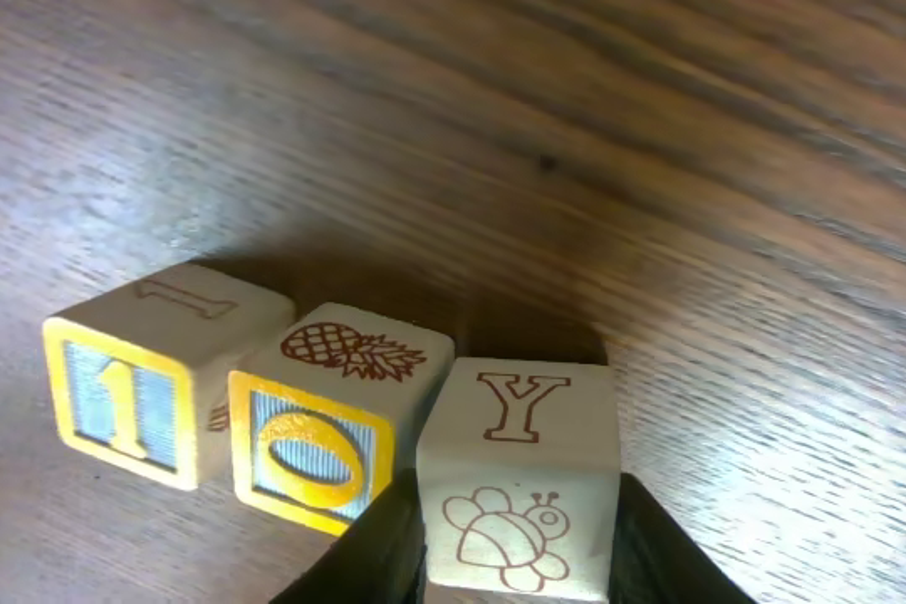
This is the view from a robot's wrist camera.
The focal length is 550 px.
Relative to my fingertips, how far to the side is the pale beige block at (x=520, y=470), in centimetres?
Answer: 0.1 centimetres to the right
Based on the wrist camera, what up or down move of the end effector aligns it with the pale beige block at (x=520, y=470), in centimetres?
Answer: 1.5 centimetres up
